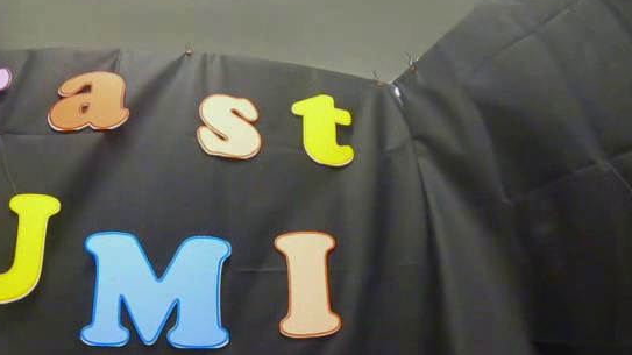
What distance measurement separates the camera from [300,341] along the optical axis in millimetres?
821

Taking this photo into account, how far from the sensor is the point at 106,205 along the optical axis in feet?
2.613

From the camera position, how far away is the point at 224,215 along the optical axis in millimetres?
911

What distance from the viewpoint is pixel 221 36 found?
2.346 meters

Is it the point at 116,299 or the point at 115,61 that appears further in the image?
the point at 115,61

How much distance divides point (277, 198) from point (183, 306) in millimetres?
404

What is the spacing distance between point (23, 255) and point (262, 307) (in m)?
0.590

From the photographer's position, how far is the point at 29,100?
837 mm

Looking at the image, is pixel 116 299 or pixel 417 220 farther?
pixel 417 220

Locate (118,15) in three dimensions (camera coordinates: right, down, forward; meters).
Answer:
(-1.151, -1.292, 2.038)

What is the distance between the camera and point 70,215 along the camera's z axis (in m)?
0.746

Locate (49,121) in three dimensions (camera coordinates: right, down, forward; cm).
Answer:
(-70.0, -20.9, 83.3)

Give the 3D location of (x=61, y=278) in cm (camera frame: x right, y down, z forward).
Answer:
(-56.0, 24.9, 66.6)

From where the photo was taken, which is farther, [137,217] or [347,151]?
[347,151]

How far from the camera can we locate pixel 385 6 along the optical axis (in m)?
2.123

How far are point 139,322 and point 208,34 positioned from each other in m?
2.212

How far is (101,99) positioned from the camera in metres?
0.935

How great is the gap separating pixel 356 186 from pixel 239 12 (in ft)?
5.589

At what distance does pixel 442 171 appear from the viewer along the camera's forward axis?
3.699ft

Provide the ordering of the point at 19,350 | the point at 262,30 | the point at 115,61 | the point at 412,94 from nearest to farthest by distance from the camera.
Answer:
the point at 19,350, the point at 115,61, the point at 412,94, the point at 262,30

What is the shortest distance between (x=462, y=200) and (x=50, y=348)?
1141mm

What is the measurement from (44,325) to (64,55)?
37.49 inches

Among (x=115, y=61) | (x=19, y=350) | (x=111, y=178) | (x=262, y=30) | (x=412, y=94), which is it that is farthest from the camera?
(x=262, y=30)
